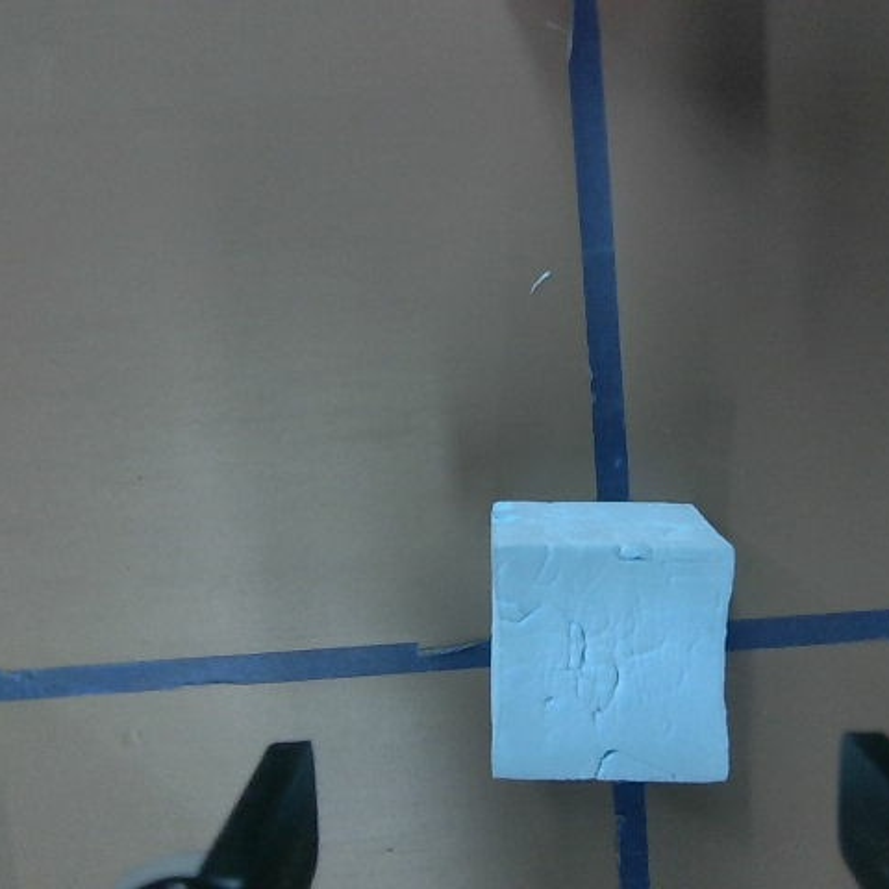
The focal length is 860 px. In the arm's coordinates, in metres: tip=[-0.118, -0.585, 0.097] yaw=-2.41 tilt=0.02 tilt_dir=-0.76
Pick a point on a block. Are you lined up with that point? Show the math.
Block: at (608, 591)
Where the gripper would land: (558, 665)
Gap right in the picture ≈ 0.012 m
Gap up in the picture ≈ 0.018 m
Picture right, in the arm's axes = (cos(yaw), sin(yaw)) = (cos(-2.41), sin(-2.41)) = (-0.744, -0.668)
Picture up, in the arm's axes = (-sin(yaw), cos(yaw)) = (0.668, -0.744)
Move = gap right × picture right + gap up × picture up = 0.012 × (-0.744, -0.668) + 0.018 × (0.668, -0.744) = (0.003, -0.021) m
Target = tip + move = (-0.118, -0.585) + (0.003, -0.021) = (-0.115, -0.606) m
Distance to move = √(0.003² + (-0.021)²) = 0.021 m
Lined up (within 0.02 m)? 0.021 ≥ 0.02, so no
